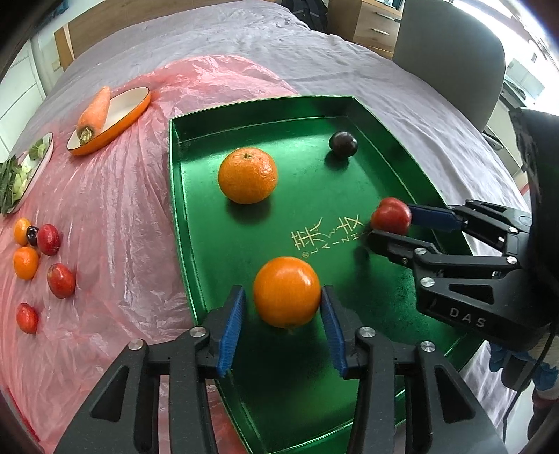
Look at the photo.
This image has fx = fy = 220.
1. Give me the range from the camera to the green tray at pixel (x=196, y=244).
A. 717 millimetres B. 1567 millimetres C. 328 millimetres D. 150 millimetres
D. 150 millimetres
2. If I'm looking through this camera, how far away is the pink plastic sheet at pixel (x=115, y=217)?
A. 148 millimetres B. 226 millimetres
A. 148 millimetres
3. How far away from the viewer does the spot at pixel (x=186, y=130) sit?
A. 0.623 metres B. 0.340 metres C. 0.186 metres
C. 0.186 metres
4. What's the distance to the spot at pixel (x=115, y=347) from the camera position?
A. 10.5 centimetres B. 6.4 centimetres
A. 10.5 centimetres
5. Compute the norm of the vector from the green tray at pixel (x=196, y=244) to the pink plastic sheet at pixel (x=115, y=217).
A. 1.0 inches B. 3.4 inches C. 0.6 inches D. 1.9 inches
B. 3.4 inches
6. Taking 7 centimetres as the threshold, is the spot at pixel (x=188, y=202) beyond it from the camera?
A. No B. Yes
B. Yes
